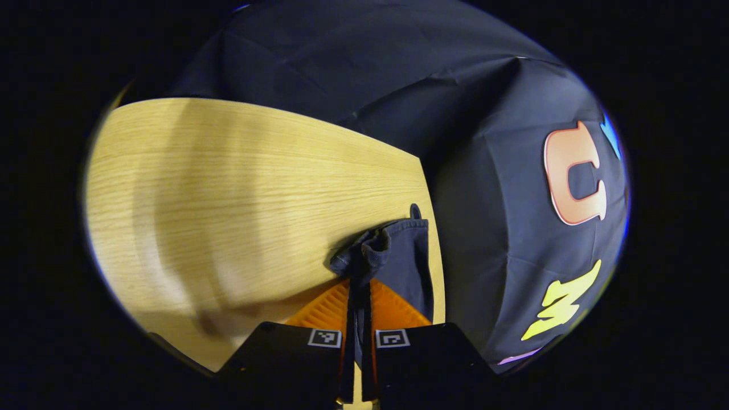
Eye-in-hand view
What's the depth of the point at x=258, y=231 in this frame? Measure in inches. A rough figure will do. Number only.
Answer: 4
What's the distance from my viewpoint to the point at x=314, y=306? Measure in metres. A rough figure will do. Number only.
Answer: 0.09
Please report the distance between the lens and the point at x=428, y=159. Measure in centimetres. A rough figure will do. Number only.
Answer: 41
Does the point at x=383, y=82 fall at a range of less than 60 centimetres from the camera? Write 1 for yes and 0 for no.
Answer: 1
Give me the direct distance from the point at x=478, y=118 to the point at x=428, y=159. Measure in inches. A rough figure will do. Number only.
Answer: 7
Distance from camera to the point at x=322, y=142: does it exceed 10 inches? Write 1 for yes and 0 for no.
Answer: 0
